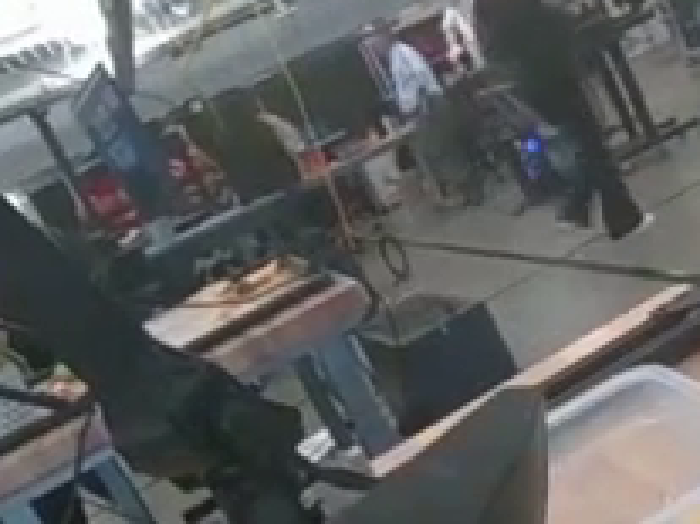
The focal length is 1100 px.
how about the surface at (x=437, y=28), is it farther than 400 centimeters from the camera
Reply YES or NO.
YES

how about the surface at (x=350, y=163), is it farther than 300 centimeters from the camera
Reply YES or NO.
YES

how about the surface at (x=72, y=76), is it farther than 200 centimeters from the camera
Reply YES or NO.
YES

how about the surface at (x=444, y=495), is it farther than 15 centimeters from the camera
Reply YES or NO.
NO

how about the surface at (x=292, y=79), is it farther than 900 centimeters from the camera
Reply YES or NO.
NO

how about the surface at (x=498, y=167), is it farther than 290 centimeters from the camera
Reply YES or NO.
YES

